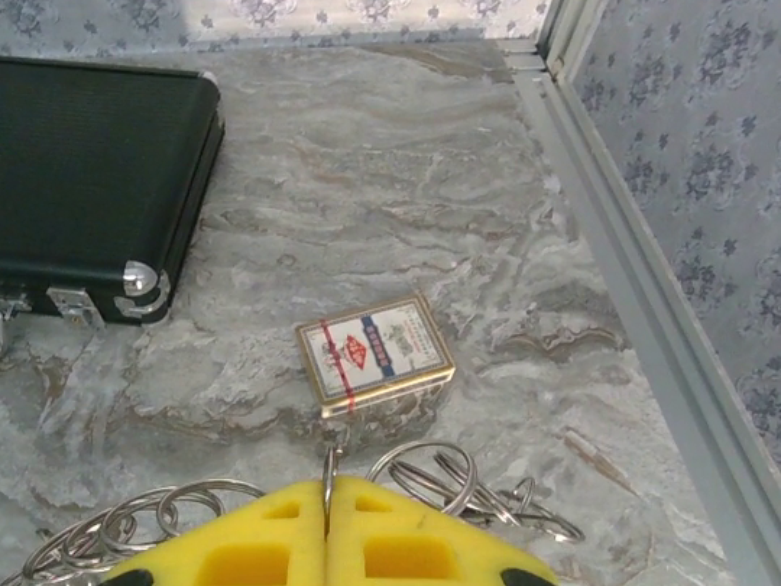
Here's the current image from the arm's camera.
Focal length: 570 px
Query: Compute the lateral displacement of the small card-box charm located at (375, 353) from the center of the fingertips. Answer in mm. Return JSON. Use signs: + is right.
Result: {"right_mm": 35}
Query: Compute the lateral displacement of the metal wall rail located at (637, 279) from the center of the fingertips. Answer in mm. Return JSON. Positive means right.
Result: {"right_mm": 241}
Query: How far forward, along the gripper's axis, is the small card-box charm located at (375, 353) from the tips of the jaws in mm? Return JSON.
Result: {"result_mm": 239}
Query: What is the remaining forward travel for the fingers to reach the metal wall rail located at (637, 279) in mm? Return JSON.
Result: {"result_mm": 321}
